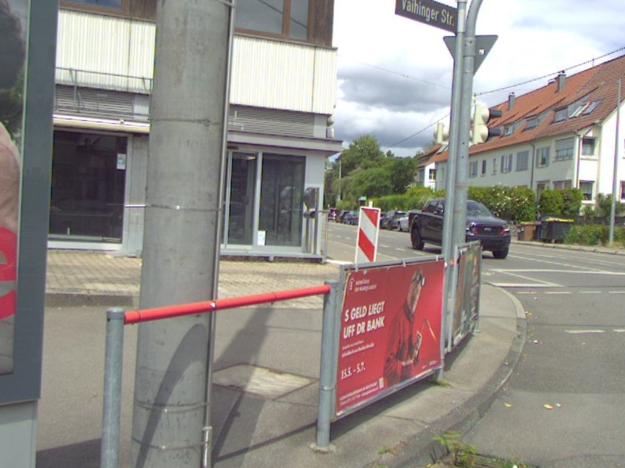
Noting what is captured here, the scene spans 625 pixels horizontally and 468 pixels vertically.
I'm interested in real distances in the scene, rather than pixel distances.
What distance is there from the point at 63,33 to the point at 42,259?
87 centimetres

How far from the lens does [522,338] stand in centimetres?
808

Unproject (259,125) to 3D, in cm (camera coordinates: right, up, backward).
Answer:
(-115, 220, -1475)

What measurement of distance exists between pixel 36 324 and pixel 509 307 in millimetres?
6546

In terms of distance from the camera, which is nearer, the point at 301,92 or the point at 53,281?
the point at 53,281

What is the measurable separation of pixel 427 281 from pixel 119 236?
9.45 meters

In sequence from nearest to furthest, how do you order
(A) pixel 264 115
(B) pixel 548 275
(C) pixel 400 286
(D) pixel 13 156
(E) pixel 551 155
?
1. (D) pixel 13 156
2. (C) pixel 400 286
3. (A) pixel 264 115
4. (B) pixel 548 275
5. (E) pixel 551 155

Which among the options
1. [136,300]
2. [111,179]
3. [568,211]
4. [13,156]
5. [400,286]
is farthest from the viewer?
[568,211]

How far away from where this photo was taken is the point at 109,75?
1316 cm

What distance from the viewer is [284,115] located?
15.0 m

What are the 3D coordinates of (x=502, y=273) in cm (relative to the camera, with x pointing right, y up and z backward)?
(425, -86, -1642)

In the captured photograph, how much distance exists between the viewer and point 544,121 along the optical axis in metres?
59.9

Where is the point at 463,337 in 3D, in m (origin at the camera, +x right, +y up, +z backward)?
(1.61, -1.08, -7.83)

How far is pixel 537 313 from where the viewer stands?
10.3 meters

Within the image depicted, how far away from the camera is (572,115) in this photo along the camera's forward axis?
180 ft

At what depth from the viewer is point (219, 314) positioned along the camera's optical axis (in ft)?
26.3

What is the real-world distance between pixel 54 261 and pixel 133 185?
1129 cm

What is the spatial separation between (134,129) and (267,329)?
7089 mm

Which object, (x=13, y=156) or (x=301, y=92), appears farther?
(x=301, y=92)

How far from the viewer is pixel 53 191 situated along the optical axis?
9.11 ft

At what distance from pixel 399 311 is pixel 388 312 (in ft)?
0.79

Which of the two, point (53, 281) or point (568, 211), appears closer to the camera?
point (53, 281)

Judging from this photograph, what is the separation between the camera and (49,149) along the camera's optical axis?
2719 mm
